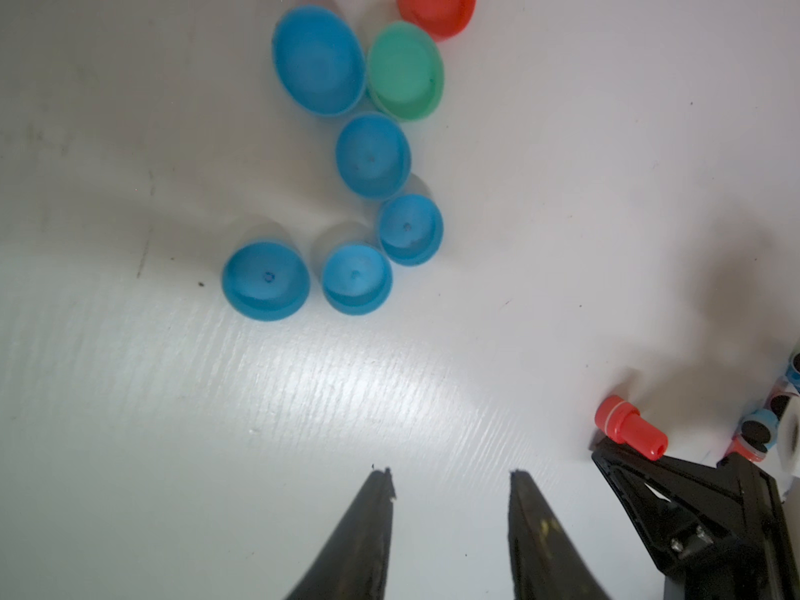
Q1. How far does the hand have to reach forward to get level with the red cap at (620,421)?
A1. 0.104m.

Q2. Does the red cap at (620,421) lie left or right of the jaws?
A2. Right.

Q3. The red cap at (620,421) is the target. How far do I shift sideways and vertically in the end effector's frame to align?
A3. 0.115m right / 0.084m down.

